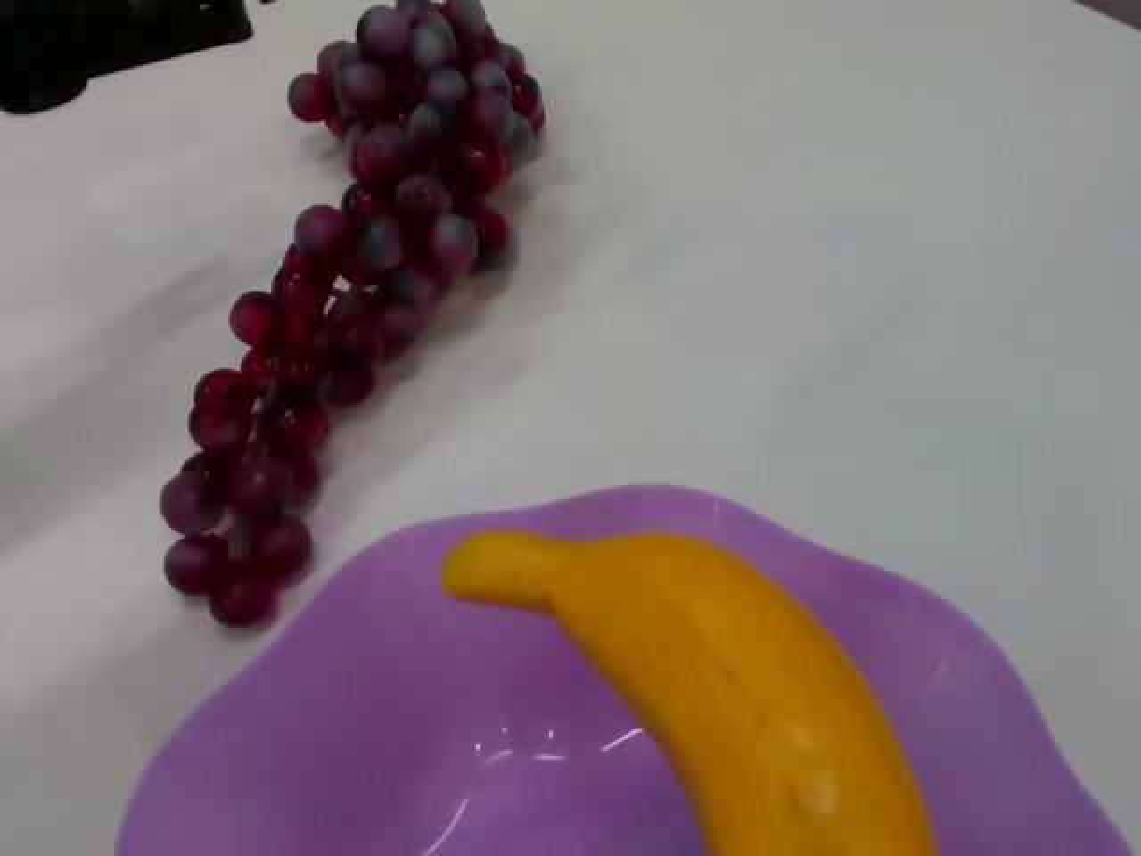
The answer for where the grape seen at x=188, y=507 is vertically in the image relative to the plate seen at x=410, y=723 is up.
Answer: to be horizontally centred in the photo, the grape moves right.
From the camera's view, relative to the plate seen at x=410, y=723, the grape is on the left.
